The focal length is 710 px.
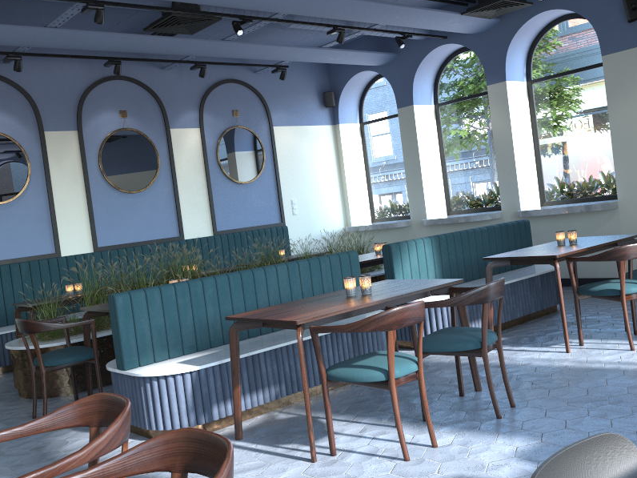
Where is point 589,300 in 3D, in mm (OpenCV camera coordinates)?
(2911, 662, 7658)

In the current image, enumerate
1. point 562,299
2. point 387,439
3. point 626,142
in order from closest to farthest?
point 387,439
point 562,299
point 626,142

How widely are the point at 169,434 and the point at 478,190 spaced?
8.90 m

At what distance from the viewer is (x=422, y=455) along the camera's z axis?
3.68m

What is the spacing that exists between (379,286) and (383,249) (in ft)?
4.81

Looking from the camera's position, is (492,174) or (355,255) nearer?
(355,255)

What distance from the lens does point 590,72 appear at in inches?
348

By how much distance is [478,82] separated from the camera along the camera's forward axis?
10.1 meters

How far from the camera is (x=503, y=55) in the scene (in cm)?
915

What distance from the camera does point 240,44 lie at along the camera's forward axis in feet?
28.3

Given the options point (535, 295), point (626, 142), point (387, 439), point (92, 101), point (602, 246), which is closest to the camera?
point (387, 439)

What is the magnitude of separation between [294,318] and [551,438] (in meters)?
1.48

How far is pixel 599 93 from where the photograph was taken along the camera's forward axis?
878 cm

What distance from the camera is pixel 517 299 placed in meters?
6.74

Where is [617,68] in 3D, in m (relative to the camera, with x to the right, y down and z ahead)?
(3.40, -1.94, 8.08)

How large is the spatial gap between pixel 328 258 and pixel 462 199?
17.2 feet

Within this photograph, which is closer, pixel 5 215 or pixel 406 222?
pixel 5 215

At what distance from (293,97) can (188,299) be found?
6.79 meters

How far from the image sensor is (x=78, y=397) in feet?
19.2

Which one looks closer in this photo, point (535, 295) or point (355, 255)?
point (355, 255)

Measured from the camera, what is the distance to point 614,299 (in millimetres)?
5410

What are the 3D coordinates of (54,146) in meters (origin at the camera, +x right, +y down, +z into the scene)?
(-3.23, -1.13, 8.63)

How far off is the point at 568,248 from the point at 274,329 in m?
2.52
